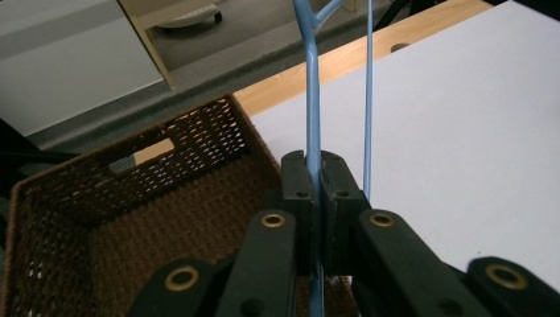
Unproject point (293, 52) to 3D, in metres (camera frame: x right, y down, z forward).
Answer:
(0.074, -0.582, 1.563)

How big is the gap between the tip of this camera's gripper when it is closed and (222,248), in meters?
0.278

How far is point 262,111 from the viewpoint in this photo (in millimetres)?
514

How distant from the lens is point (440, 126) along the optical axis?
1.405 ft

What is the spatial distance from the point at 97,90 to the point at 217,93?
540 millimetres

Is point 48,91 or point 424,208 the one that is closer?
point 424,208

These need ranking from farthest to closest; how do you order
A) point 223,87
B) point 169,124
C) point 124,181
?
point 223,87, point 124,181, point 169,124

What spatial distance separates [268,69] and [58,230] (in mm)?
1323

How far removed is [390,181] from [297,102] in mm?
203

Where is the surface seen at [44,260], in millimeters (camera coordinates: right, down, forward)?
(-247, 107, 297)

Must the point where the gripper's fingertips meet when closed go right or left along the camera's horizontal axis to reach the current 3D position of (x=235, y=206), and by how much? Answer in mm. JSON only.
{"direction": "left", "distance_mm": 70}

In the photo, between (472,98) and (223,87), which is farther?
(223,87)

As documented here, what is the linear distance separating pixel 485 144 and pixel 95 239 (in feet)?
1.824

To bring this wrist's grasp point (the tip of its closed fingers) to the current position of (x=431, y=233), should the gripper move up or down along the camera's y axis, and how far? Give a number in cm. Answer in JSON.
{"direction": "down", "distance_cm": 8.2}

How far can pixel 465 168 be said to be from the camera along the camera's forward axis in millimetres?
385

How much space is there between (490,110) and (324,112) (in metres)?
0.251

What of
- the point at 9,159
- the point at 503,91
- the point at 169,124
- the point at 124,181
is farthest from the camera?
the point at 9,159

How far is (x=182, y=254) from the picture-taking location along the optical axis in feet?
1.178

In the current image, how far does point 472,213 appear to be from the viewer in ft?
1.149

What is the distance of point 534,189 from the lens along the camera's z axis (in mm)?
358

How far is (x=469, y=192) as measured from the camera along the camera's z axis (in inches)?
14.40

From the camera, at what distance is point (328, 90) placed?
0.498 m

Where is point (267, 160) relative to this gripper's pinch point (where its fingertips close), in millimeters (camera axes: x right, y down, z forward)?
(-23, -6, 191)

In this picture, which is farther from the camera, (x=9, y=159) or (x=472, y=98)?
(x=9, y=159)

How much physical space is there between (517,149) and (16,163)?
1531 mm

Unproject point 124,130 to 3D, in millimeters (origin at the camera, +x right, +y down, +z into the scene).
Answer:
(-757, -140, 1390)

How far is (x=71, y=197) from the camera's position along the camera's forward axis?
350mm
